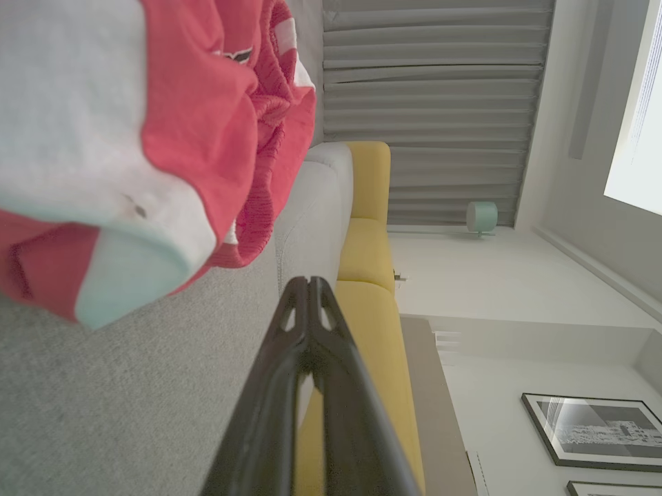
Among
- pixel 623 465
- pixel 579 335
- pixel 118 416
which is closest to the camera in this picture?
pixel 118 416

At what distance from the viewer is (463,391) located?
177.3 centimetres

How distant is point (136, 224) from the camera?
0.244ft

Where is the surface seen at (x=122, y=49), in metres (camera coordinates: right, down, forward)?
(-0.047, -0.045, 0.073)

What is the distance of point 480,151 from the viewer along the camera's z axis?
360.0cm

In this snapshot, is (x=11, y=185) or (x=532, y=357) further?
(x=532, y=357)

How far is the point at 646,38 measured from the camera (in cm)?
241.8

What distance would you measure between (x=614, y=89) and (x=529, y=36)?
3.002 feet

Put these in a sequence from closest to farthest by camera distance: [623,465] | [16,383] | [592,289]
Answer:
[16,383] < [623,465] < [592,289]

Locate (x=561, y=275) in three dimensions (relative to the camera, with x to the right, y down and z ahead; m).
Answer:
(1.742, 0.214, 2.614)

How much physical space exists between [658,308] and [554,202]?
166.9cm

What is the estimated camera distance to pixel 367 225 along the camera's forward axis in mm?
2742

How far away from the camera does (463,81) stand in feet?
11.071

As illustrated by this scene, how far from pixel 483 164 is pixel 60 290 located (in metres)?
4.026

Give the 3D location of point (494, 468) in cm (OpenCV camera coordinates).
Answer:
(67.9, 91.6, 137.0)

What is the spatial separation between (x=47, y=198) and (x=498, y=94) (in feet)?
13.163

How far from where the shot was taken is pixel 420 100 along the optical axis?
11.367 feet

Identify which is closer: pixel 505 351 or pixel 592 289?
pixel 505 351

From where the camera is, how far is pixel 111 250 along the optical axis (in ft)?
0.270

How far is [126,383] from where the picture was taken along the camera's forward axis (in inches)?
5.76

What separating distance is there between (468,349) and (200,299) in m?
2.185

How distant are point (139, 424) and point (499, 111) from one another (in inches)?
157.36

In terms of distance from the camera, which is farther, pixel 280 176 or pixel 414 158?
pixel 414 158
